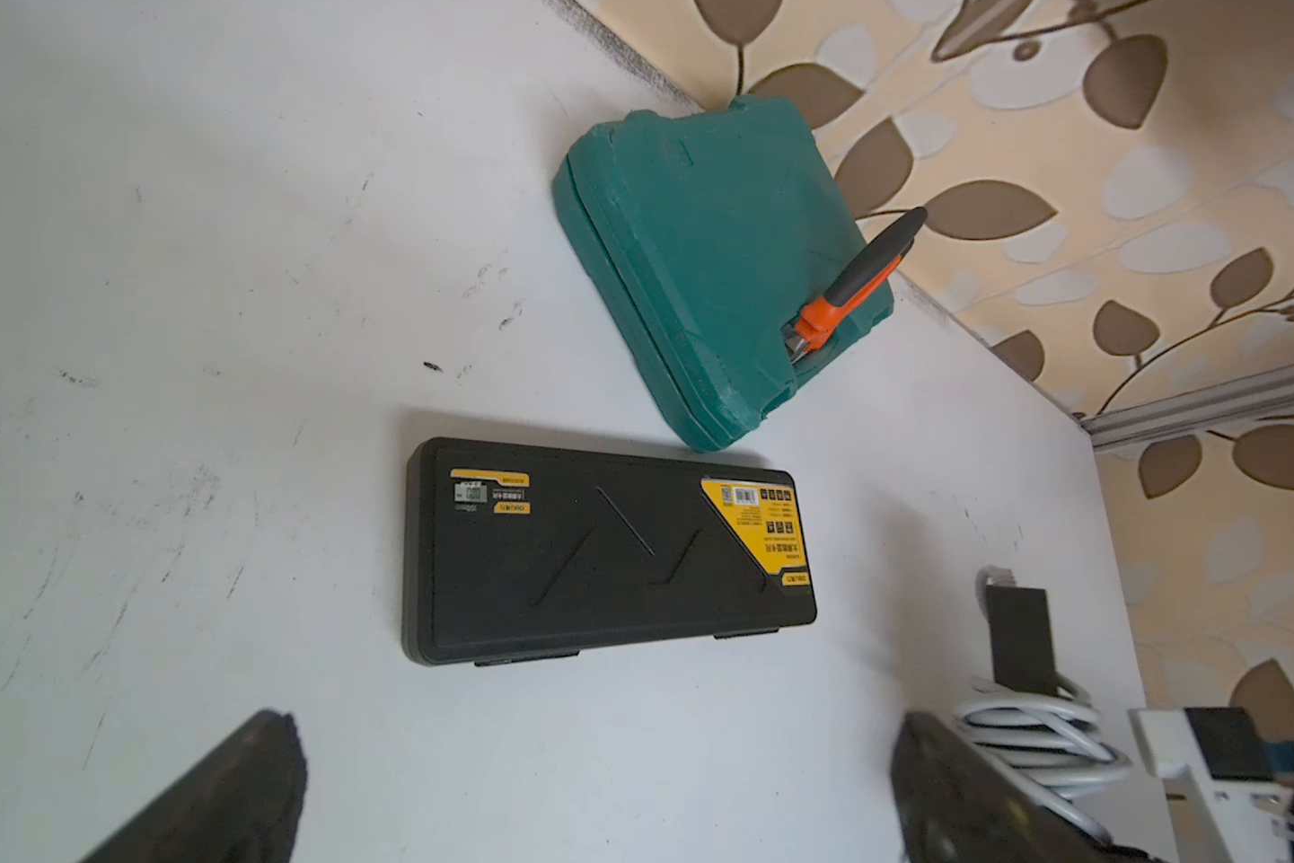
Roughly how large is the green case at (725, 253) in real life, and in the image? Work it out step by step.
Real size ≈ 18.0 cm
Opposite edges: (651, 113), (797, 387)
Apparent size = √((797 − 651)² + (387 − 113)²) = 310 px
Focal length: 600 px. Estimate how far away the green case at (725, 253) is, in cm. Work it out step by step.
Distance = focal length × real size ÷ apparent size = 600 × 18.0 ÷ 310 = 34.8 cm
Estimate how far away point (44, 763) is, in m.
0.19
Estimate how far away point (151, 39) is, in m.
0.27
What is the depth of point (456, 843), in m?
0.24
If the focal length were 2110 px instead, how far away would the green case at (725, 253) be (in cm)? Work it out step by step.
Distance = focal length × real size ÷ apparent size = 2110 × 18.0 ÷ 310 = 122.5 cm
